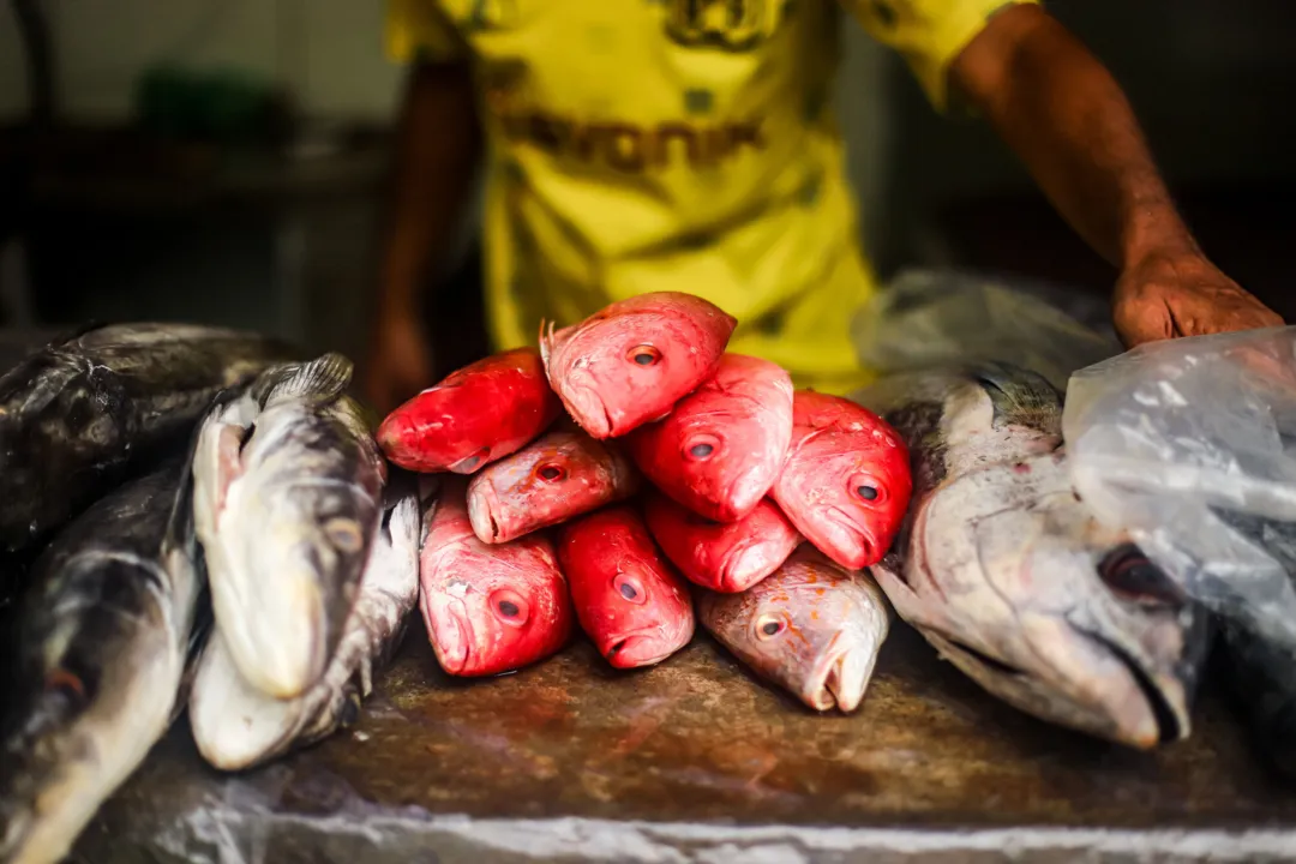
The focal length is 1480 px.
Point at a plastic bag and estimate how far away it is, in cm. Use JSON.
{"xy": [982, 324], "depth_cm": 142.9}
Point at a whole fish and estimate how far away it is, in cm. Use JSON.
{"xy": [1030, 564], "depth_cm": 95.9}
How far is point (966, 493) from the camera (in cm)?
102.3
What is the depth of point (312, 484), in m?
0.96
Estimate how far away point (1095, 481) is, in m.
0.97
